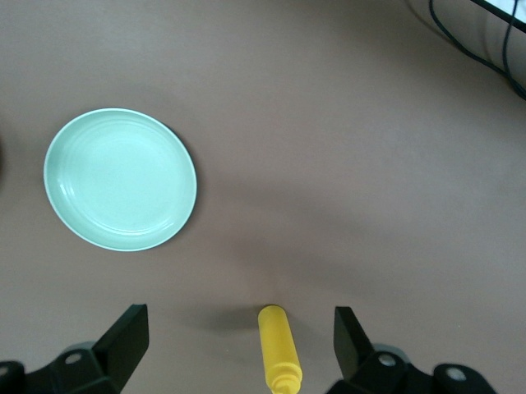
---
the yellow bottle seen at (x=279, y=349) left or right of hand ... right
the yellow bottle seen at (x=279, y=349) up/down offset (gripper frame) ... down 17.6 cm
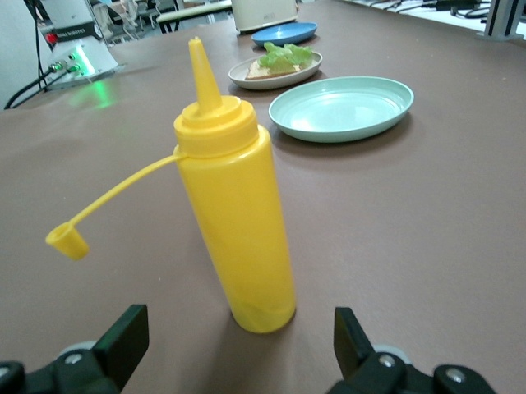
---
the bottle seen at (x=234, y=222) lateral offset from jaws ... left 0.4 cm
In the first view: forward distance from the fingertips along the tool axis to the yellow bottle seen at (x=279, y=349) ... 24.9 cm
